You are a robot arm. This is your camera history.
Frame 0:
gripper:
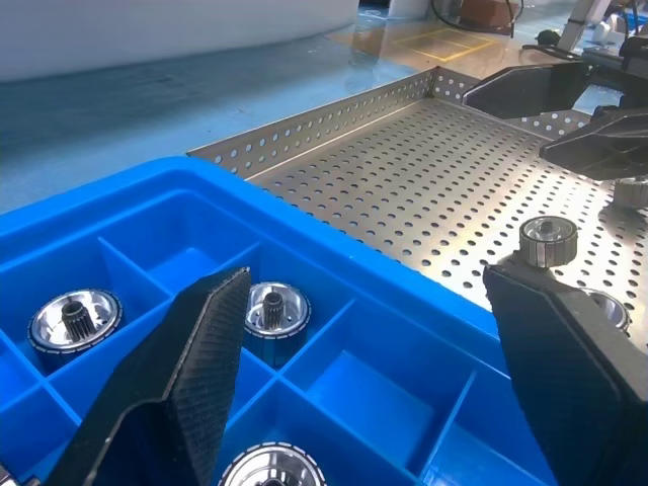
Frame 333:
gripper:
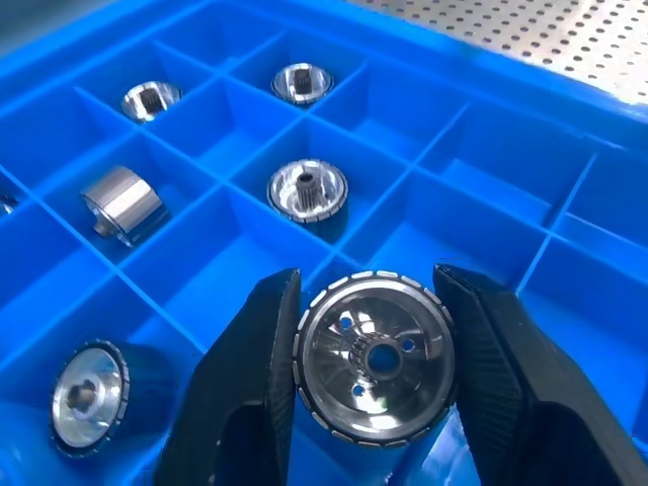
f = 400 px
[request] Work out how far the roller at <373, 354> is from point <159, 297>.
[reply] I get 10.7 cm.
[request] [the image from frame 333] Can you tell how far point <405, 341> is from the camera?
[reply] That's 8.3 cm.
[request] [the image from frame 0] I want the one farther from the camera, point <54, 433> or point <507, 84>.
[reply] Looks like point <507, 84>.
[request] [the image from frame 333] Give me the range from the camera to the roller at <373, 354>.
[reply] About 8.2 cm from the camera.
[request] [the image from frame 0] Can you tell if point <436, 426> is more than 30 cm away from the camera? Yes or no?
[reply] no
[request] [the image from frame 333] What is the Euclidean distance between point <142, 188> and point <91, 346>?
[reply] Roughly 6.9 cm.
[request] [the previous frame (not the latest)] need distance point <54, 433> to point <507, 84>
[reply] Just about 26.6 cm.
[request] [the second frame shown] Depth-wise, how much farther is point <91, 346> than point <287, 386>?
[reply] Something like 5.8 cm.
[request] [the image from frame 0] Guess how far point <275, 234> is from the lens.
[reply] Approximately 18.7 cm.
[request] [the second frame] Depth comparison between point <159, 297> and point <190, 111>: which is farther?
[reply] Point <190, 111> lies farther out.
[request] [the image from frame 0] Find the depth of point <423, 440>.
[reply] Point <423, 440> sits about 16.0 cm away.
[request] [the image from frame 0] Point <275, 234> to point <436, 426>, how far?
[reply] About 10.9 cm apart.
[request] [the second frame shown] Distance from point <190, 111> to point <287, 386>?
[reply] About 16.5 cm apart.
